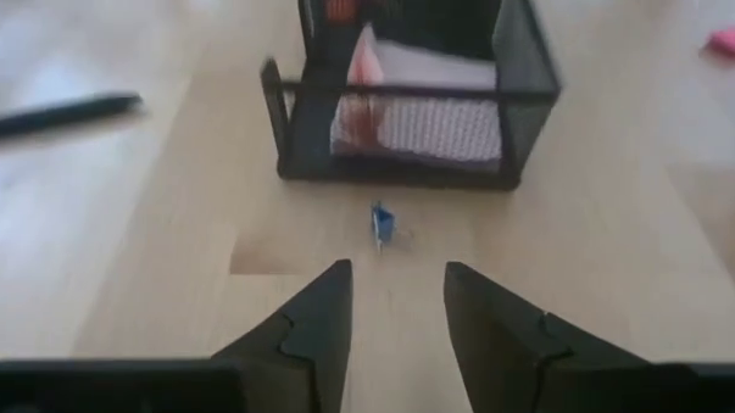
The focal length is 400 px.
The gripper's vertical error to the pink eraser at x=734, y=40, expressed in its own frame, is 2.8 inches up.
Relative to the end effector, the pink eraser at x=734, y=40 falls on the right.
